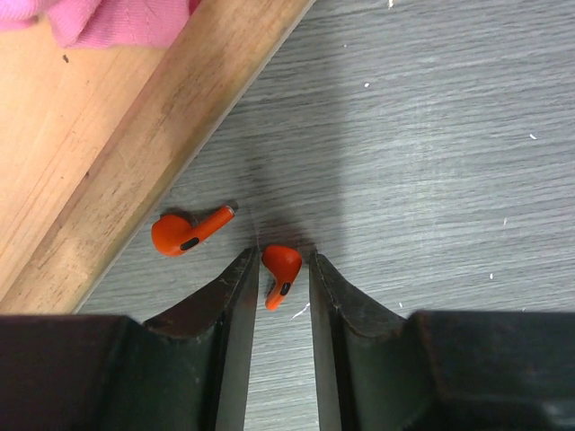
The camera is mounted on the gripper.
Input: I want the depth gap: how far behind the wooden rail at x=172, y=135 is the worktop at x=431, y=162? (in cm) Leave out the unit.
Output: 5.9
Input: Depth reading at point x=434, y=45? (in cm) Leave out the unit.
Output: 12.0
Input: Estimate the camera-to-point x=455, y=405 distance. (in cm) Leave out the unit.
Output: 3.0
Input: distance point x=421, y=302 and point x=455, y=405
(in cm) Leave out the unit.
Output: 14.3
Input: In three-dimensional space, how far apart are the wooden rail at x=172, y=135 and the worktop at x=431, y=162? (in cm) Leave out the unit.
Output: 10.1
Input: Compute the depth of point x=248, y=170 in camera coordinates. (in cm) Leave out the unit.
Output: 13.5
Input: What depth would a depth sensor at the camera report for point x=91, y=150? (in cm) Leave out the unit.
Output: 12.5
